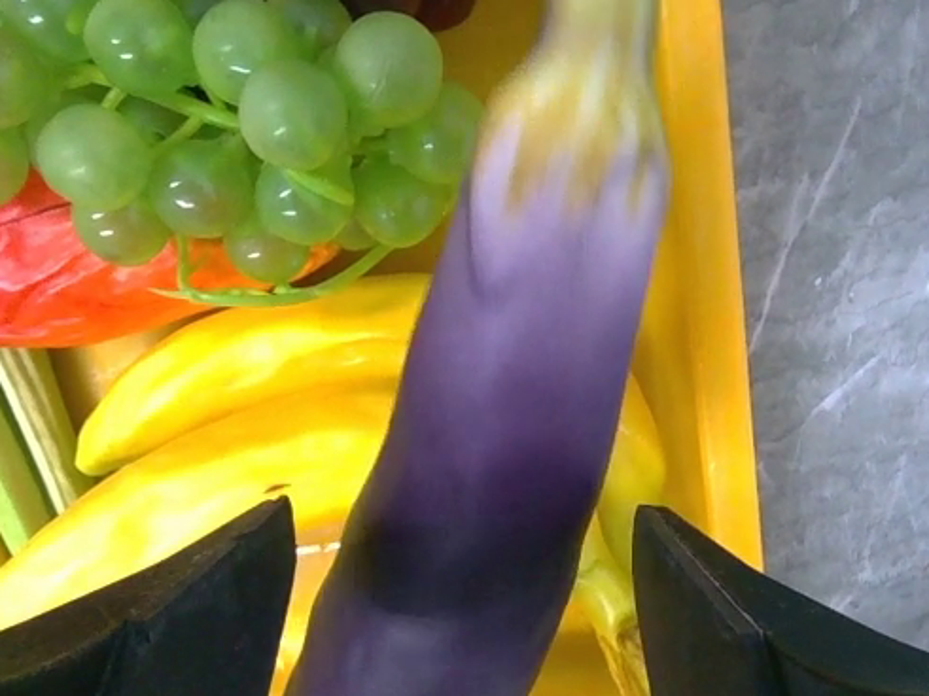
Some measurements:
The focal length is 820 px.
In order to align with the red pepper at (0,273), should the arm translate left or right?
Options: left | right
left
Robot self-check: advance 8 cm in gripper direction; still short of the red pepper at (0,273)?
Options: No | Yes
No
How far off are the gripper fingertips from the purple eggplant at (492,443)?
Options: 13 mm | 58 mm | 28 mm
28 mm
